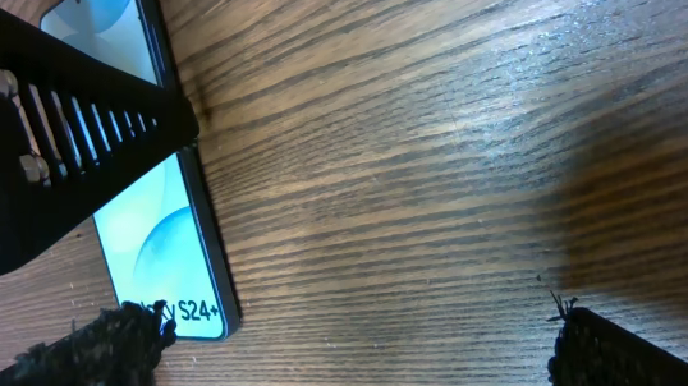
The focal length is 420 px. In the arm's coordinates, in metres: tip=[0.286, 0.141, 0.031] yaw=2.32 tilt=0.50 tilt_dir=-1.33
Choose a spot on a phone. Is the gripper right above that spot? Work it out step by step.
Phone: at (156, 229)
Going straight down, the gripper lands at: (418, 265)
Offset right in the picture ≈ -0.116 m
Offset up in the picture ≈ -0.004 m
Picture right, in the arm's axes = (cos(yaw), sin(yaw)) = (cos(2.32), sin(2.32)) = (-0.681, 0.732)
Picture up, in the arm's axes = (-sin(yaw), cos(yaw)) = (-0.732, -0.681)
Move = offset right × picture right + offset up × picture up = -0.116 × (-0.681, 0.732) + (-0.004) × (-0.732, -0.681) = (0.082, -0.082) m
New position = tip + move = (0.286, 0.141) + (0.082, -0.082) = (0.368, 0.059) m
Distance to move = √(0.082² + (-0.082)²) = 0.116 m
Lined up (within 0.02 m)? 0.116 ≥ 0.02, so no
